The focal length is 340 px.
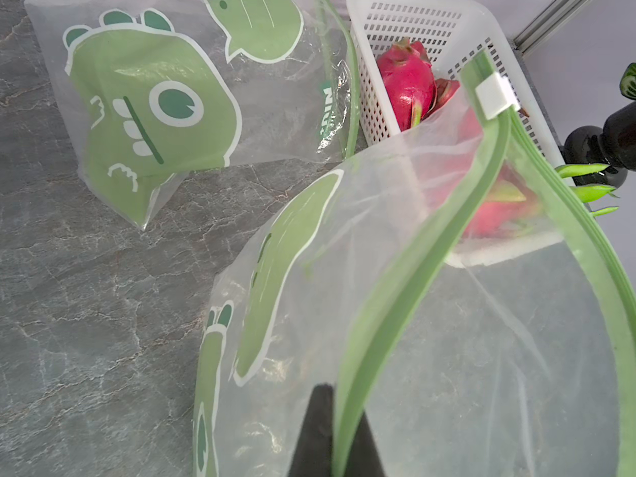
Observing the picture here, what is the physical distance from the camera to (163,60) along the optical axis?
0.29 m

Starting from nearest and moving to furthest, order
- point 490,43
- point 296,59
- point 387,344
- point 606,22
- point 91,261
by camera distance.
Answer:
point 387,344
point 91,261
point 296,59
point 490,43
point 606,22

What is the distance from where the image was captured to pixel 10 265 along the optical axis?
0.31 meters

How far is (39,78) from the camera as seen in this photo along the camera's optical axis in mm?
353

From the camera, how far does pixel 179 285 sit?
0.35 meters

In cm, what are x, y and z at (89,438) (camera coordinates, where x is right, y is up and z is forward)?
(-18.8, -15.3, 29.9)

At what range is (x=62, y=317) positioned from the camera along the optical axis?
0.31 meters

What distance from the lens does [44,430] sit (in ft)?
0.95

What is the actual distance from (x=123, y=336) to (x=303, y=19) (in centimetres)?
35.4

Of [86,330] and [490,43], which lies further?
[490,43]

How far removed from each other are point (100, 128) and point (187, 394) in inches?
9.05

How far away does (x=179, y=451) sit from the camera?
318mm

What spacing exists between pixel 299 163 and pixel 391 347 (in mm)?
387

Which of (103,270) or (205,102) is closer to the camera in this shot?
(205,102)

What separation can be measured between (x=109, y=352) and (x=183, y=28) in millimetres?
282

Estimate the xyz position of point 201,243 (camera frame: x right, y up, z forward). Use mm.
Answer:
(-123, -4, 368)

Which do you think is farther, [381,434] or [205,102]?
[205,102]

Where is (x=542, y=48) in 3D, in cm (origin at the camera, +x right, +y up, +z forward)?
(48.4, 38.4, 69.8)

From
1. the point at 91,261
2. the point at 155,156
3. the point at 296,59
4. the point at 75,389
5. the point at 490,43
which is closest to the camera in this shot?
the point at 155,156

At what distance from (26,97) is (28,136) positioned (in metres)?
0.04

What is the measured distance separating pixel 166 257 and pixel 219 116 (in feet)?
0.47

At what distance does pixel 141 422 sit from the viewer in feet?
1.03

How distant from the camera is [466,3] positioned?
0.48 meters
